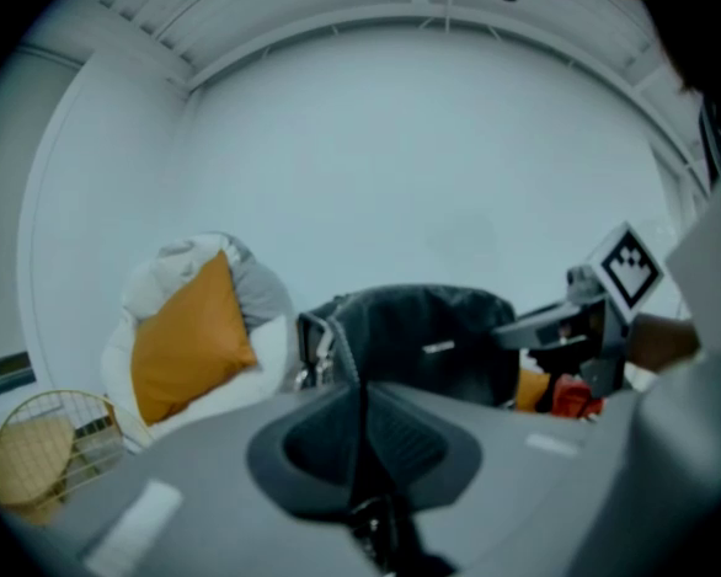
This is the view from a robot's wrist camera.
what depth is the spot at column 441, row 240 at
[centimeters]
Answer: 60.7
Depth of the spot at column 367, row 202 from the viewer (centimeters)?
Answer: 63.1
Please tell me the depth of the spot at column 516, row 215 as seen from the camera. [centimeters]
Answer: 54.6
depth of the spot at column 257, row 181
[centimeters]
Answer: 68.4
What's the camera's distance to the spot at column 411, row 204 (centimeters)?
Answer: 60.9
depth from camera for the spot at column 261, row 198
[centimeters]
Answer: 69.0
